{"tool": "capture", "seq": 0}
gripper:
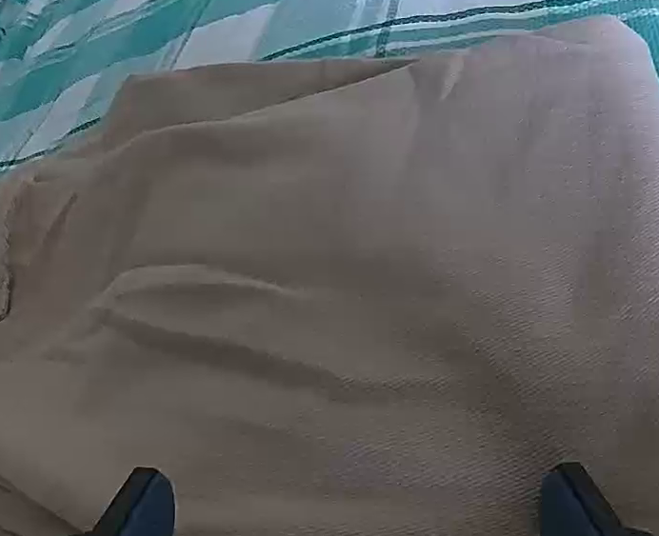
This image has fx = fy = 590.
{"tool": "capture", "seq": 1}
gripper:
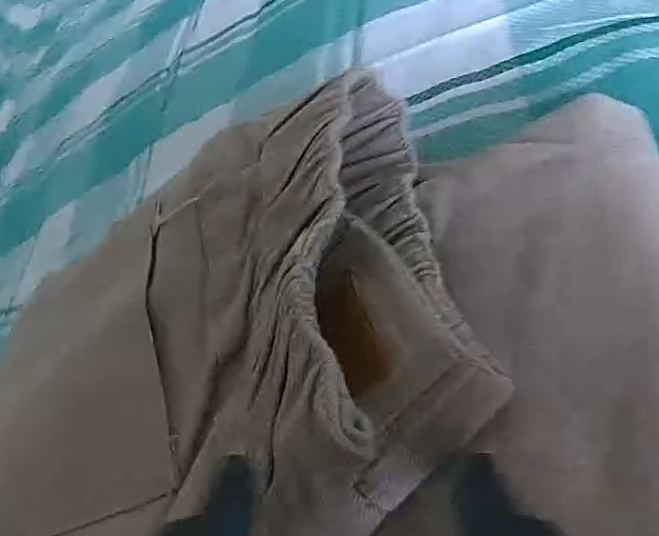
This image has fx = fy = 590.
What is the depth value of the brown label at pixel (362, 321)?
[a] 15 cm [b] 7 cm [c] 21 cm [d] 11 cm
a
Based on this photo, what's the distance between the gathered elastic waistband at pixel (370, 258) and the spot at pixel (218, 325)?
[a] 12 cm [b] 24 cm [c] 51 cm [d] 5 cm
d
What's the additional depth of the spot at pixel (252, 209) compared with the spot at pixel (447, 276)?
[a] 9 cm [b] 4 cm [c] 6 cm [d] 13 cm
b
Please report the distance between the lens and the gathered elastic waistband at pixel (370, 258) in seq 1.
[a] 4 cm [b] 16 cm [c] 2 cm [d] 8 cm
b
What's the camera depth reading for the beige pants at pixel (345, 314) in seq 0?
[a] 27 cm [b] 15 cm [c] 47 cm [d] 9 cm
b
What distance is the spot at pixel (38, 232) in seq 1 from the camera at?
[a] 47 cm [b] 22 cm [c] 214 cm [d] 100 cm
a
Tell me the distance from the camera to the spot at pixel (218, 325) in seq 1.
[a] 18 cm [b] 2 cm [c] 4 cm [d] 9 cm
a
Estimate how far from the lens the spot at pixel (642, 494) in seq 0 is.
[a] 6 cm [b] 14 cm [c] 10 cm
c
